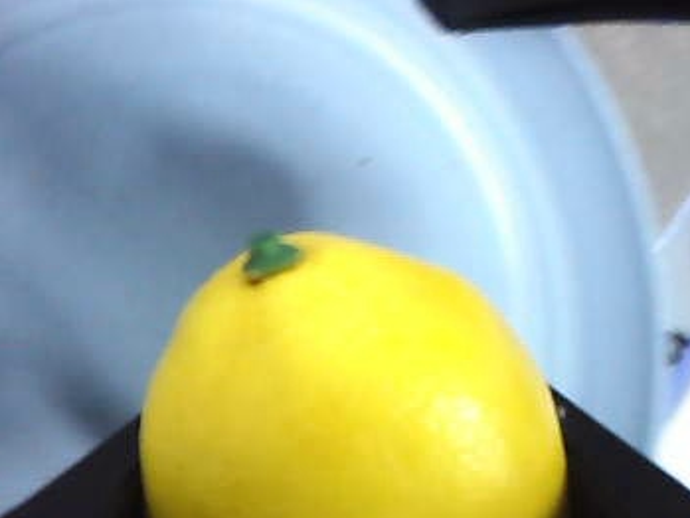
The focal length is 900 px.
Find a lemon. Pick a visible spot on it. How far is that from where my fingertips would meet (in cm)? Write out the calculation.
Where the fingertips would meet: pixel (360, 415), depth ≈ 13.3 cm
Lemon: pixel (352, 459), depth ≈ 9.1 cm
Ahead = object depth − fingertip depth = 9.1 − 13.3 = -4.2 cm
Right of the fingertips ≈ -0.1 cm
Down from the fingertips ≈ -0.4 cm
Total distance = √(ahead² + right² + down²) = √((-4.2)² + (-0.1)² + (-0.4)²) = 4.2 cm
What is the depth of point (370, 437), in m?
0.091
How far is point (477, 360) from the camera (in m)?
0.099
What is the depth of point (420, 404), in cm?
9.3
